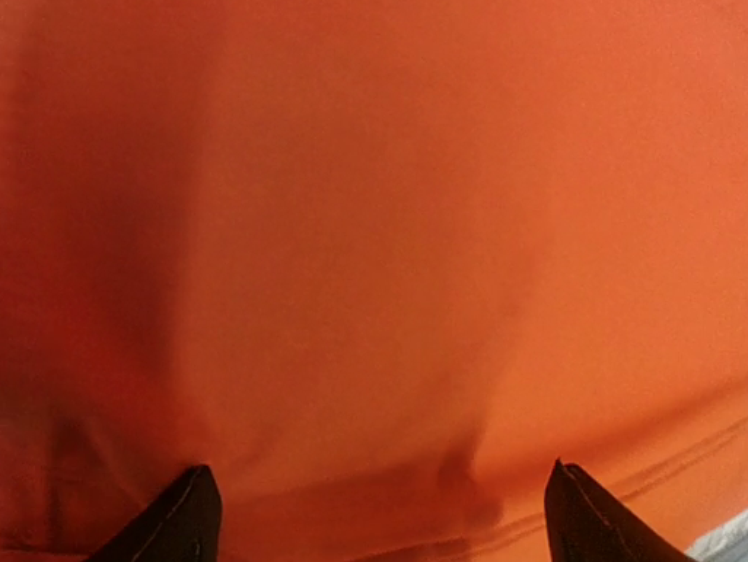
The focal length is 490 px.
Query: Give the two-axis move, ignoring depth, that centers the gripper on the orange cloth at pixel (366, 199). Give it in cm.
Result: 0.3 cm to the left / 5.5 cm up
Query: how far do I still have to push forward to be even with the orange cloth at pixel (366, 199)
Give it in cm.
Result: 2.8 cm
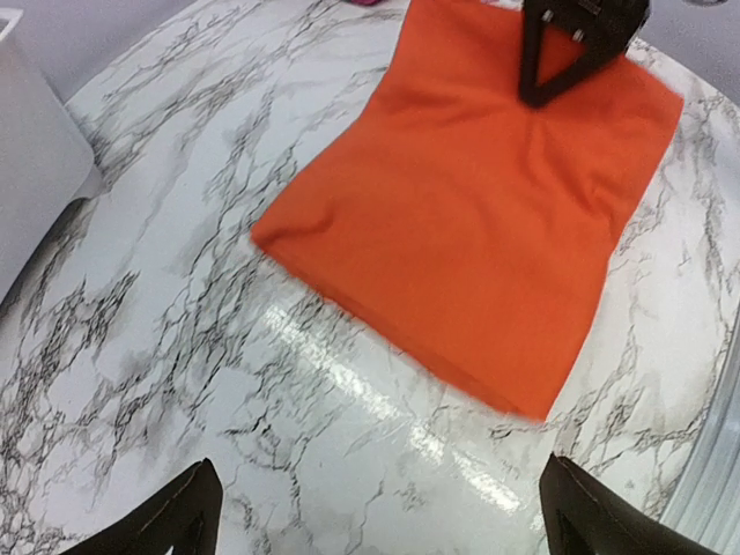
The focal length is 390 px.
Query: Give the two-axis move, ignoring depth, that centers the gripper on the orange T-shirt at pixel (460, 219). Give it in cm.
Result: 4.9 cm to the right / 2.8 cm up
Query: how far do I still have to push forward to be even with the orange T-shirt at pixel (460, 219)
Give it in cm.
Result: 16.3 cm
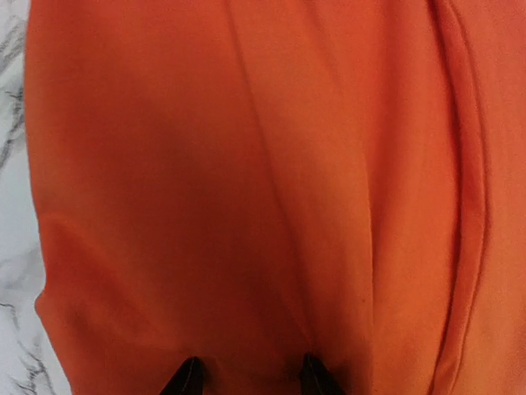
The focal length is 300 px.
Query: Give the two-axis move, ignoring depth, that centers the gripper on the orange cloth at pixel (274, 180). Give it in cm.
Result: 0.6 cm to the right / 6.1 cm up
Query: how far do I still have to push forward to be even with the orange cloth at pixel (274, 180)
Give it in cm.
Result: 2.0 cm
